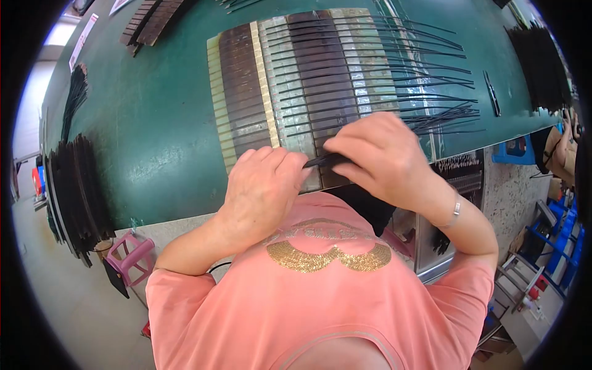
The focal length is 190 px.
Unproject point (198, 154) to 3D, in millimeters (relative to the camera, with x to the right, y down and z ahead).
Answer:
(-158, -39, 262)

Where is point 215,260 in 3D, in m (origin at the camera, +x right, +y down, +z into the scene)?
(-0.114, 0.108, 0.218)

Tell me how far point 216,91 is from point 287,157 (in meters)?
0.16

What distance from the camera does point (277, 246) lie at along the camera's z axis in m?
0.21

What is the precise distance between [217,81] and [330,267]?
286 mm

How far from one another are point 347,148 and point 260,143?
12.4cm

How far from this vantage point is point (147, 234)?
1.12 meters

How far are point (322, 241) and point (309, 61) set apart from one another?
0.774 ft

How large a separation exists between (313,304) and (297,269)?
4.2 centimetres

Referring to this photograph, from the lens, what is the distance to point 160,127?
0.828 feet

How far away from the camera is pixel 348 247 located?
0.21 m

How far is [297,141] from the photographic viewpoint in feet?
0.82

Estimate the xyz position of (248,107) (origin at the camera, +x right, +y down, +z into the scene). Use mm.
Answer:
(-70, -97, 235)

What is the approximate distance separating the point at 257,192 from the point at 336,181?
0.13 meters

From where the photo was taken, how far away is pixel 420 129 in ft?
0.79

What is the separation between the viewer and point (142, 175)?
0.27 metres

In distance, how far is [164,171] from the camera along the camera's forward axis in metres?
0.27

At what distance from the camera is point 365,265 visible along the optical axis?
0.19 metres
